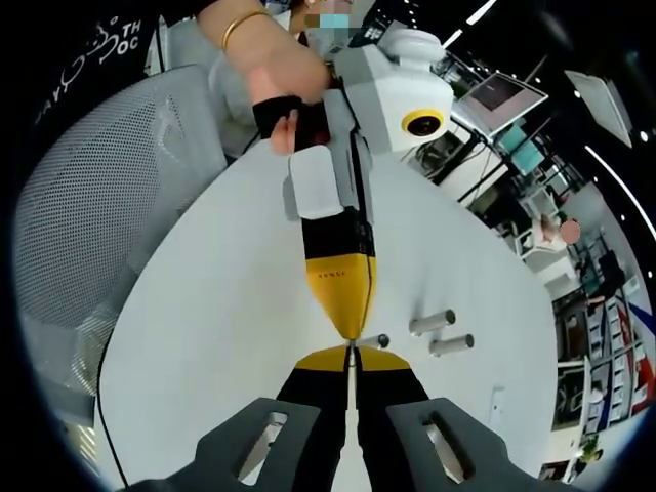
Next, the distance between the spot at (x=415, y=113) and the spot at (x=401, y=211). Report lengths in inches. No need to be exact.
approx. 11 in

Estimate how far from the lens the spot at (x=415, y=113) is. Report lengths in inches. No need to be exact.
approx. 4 in

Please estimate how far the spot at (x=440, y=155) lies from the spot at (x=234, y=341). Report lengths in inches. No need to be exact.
approx. 102 in

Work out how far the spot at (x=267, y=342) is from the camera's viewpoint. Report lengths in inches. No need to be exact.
approx. 8 in

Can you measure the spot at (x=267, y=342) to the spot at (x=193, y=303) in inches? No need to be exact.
approx. 3 in

